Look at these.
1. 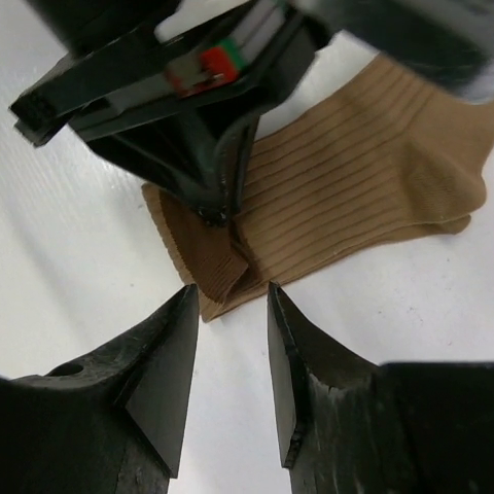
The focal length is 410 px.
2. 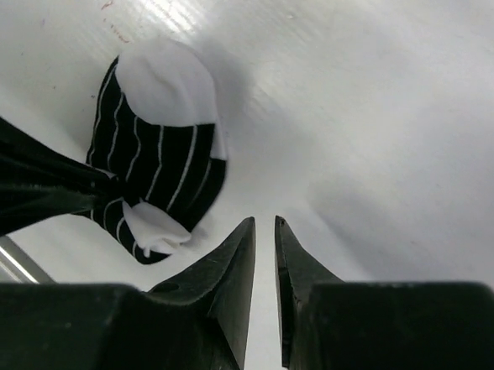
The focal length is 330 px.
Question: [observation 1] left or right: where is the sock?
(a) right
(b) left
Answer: (a)

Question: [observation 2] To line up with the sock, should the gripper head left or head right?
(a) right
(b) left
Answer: (b)

